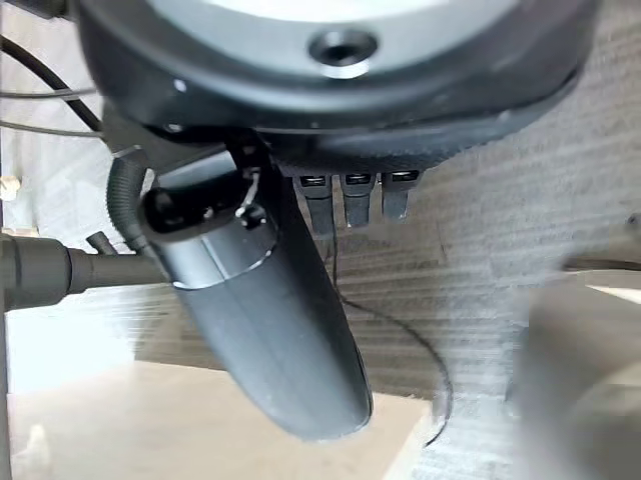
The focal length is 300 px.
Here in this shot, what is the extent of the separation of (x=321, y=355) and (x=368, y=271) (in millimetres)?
564

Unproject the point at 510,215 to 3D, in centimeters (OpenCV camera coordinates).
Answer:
(32.0, -5.8, 50.5)

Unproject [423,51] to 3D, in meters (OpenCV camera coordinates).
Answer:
(0.015, -0.028, 0.043)

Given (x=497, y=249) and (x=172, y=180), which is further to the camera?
(x=497, y=249)

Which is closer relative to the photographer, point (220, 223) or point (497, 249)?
point (220, 223)

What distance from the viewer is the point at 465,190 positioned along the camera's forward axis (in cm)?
53.7

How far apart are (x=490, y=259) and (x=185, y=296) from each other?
22.07 inches

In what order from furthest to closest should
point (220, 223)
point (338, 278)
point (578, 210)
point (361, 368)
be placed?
point (338, 278)
point (578, 210)
point (361, 368)
point (220, 223)

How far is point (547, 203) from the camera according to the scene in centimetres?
48.0

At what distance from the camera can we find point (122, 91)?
5.0cm

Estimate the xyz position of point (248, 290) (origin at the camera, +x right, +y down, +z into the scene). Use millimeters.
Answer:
(-15, 9, 66)

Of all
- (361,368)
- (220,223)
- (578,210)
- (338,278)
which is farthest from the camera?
(338,278)

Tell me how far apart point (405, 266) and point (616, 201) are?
32.5 cm

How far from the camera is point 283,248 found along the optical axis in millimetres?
67

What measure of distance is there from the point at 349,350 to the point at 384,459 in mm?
425

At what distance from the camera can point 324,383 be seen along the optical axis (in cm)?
8.5

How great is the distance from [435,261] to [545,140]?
10.07 inches

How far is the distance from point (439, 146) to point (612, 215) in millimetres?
551

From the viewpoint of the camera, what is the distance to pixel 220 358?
7.8cm

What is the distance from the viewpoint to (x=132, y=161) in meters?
0.06

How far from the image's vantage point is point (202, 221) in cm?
6.1

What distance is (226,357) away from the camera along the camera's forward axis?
76 mm

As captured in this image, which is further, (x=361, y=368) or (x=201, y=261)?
(x=361, y=368)
